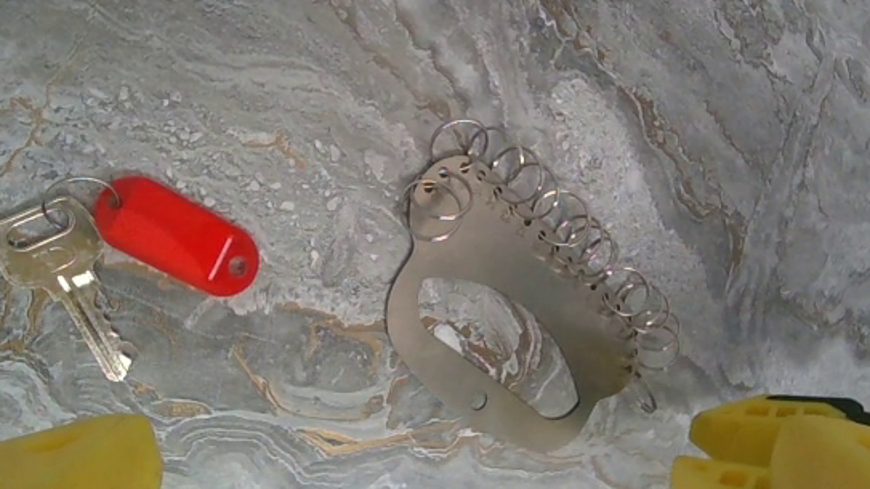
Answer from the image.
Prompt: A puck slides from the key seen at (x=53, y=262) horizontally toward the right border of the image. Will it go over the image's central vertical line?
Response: Yes.

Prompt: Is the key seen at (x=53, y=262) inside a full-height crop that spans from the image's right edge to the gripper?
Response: No.

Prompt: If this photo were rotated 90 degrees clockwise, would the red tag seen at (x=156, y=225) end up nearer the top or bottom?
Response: Top.

